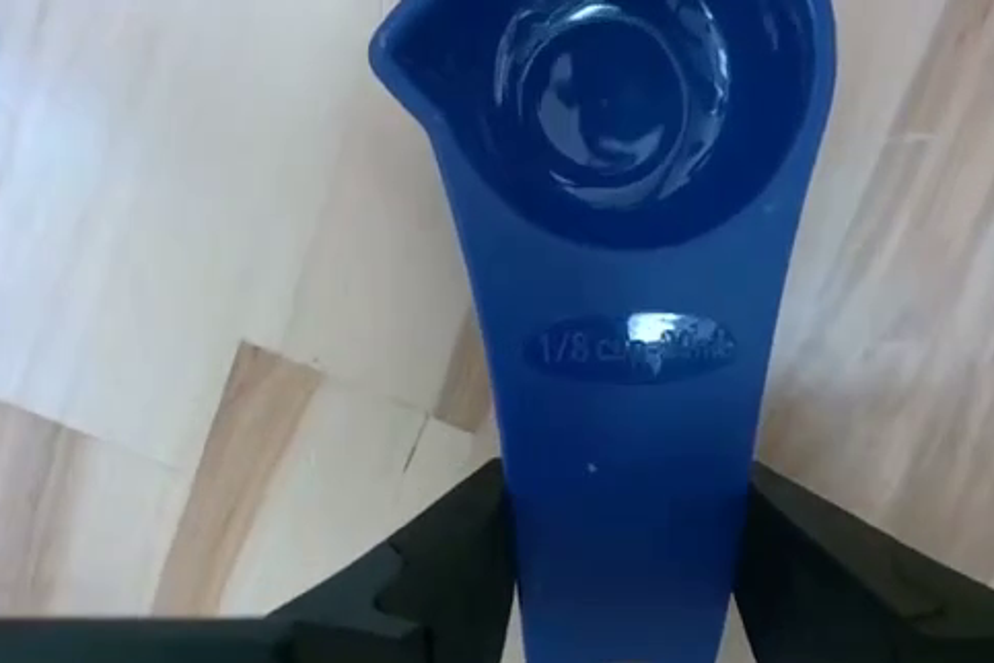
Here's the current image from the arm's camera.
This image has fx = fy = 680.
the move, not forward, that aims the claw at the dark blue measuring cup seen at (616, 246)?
0.4 centimeters left and 4.2 centimeters up
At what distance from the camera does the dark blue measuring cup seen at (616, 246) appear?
7.9 centimeters
